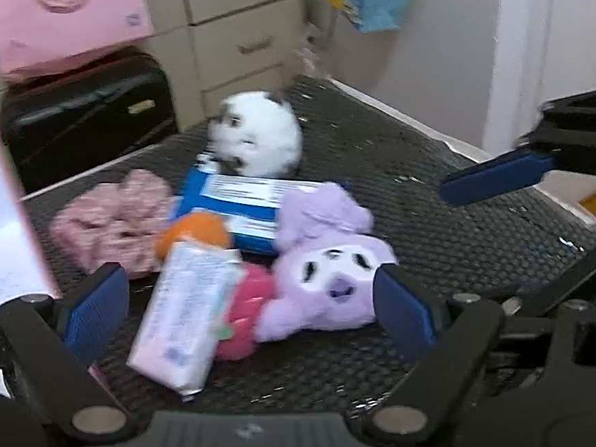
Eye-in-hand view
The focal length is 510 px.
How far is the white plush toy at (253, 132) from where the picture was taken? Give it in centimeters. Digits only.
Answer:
39.0
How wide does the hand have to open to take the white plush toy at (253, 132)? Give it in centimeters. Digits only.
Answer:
7.4
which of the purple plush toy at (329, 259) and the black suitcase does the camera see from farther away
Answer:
black suitcase
